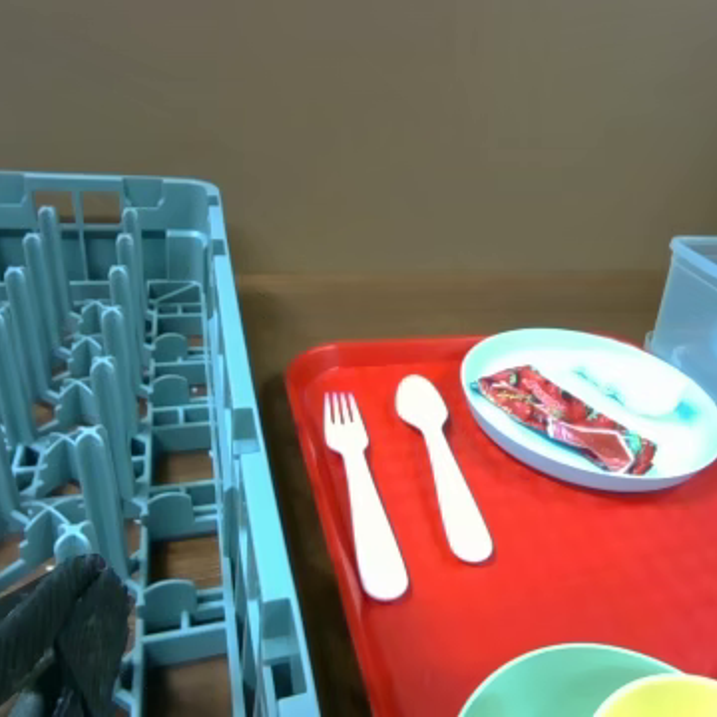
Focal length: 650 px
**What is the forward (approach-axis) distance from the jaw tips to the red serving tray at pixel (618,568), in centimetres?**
18.8

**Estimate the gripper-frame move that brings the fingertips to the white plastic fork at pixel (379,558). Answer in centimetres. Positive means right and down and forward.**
(-2.7, +15.5, +17.1)

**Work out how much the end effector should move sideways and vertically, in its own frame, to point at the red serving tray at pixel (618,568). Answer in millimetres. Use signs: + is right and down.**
(+97, +178)

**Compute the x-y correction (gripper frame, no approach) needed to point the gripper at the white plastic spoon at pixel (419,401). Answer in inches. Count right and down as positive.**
(-0.4, +5.7)

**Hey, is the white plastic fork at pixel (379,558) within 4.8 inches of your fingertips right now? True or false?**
False.

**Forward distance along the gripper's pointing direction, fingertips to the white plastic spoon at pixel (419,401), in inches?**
12.1

